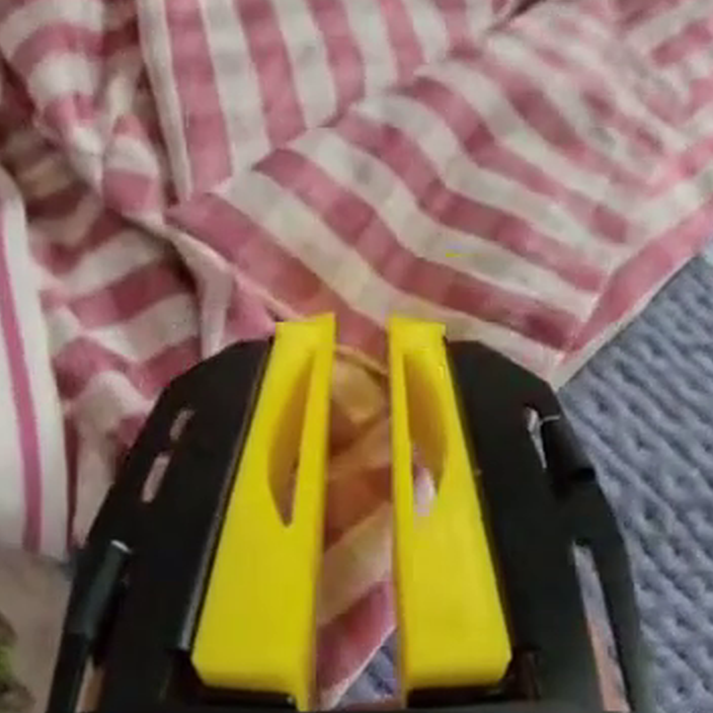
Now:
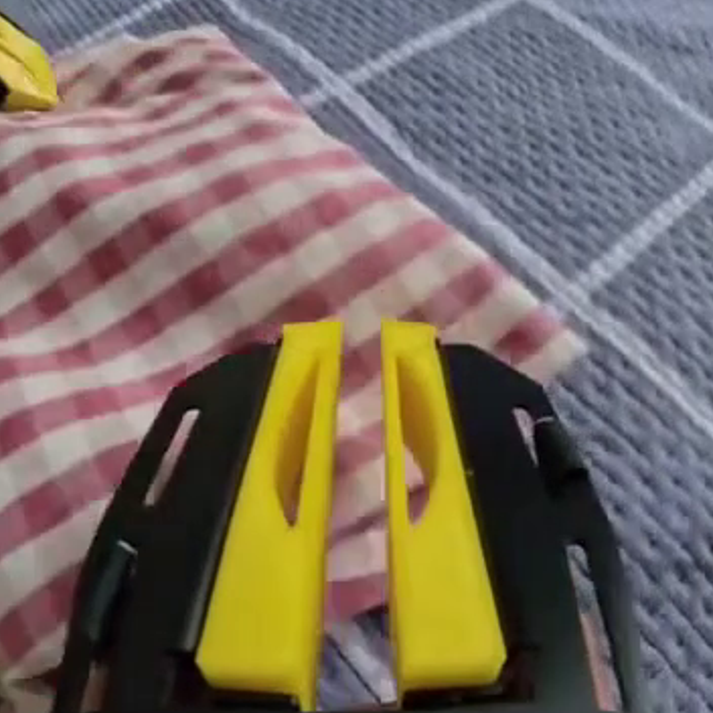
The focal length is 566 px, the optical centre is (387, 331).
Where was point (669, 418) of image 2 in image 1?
out of view
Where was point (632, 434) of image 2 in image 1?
out of view
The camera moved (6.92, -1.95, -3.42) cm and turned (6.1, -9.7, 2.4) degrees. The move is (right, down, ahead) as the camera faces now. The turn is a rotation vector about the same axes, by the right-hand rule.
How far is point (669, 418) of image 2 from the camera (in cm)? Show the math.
Same point in image 1: out of view, so can't triangulate
Depth by eye ≈ 20.2 cm
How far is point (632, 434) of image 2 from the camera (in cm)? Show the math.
Same point in image 1: out of view, so can't triangulate
Depth by eye ≈ 20.0 cm
